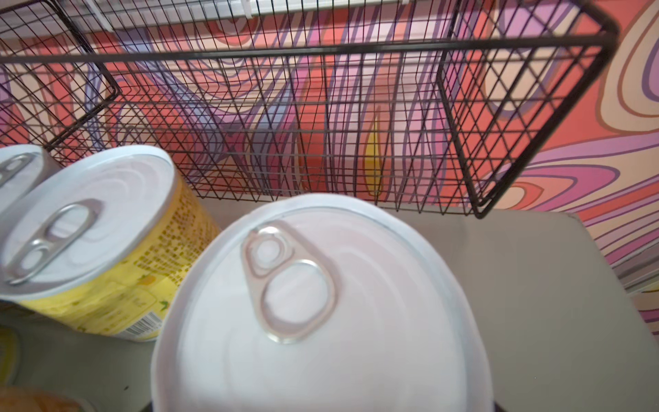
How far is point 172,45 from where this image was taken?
27.7cm

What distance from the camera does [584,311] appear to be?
106mm

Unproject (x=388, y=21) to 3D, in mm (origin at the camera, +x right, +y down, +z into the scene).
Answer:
(72, -171, 229)

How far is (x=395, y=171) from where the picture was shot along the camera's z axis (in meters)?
0.35

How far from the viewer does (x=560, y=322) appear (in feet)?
0.34

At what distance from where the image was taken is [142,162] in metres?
0.12

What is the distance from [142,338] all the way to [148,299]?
3.2cm

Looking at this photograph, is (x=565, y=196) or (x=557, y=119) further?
(x=565, y=196)

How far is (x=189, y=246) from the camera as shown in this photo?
0.359 feet

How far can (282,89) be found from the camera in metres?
0.29

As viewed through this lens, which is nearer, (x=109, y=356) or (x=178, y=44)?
(x=109, y=356)

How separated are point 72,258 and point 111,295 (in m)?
0.02

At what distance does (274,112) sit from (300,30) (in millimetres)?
100

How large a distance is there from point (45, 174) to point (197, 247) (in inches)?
3.45

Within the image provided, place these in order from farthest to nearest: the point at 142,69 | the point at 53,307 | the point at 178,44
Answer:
the point at 142,69
the point at 178,44
the point at 53,307

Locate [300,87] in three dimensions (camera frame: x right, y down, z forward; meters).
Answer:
(-0.019, -0.139, 0.290)

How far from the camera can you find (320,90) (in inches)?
11.32
